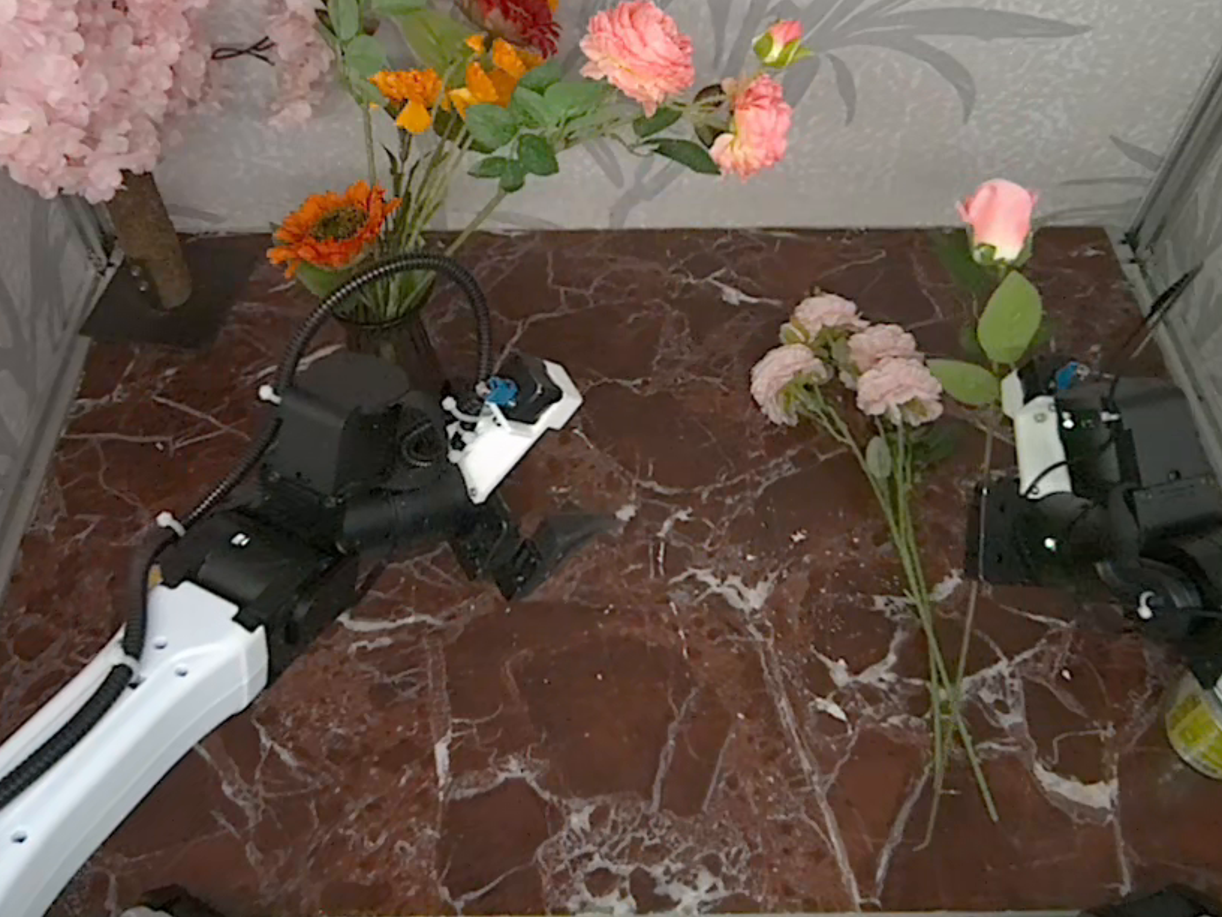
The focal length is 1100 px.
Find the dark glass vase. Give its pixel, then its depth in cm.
(372, 357), 63.7 cm
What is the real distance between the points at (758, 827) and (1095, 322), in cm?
64.8
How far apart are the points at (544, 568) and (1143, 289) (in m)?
0.868
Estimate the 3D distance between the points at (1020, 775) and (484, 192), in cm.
77.4
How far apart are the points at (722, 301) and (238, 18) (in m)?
0.563
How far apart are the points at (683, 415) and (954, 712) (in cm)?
35.7
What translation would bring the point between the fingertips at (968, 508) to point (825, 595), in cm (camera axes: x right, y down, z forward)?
-6.8, 10.1, 15.7
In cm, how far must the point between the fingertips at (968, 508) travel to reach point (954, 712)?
19.8
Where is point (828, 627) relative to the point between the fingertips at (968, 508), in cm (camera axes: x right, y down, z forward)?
-6.9, 12.3, 14.0
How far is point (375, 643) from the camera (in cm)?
93.0
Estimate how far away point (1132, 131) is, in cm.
118.3
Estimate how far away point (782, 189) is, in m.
1.234
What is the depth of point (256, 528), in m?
0.591
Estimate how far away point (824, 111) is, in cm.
115.8
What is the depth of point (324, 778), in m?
0.862
